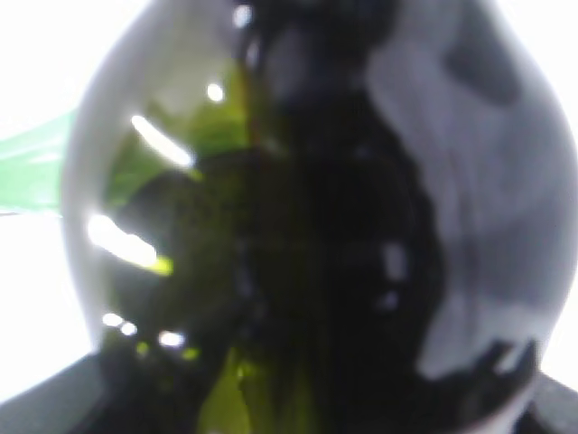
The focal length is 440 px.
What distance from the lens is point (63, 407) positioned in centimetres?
6.7

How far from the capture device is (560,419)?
0.064 meters

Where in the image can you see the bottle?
(299,235)

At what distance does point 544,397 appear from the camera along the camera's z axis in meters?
0.071

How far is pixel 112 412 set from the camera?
2.72 inches

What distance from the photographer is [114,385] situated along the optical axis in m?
0.074

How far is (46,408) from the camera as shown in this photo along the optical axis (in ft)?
0.219

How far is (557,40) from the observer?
156 mm
